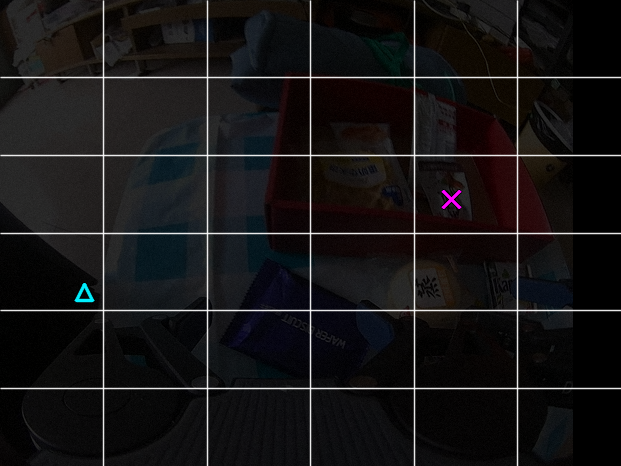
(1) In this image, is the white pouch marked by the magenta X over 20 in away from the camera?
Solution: no
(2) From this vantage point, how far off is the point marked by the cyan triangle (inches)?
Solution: 12.0 in
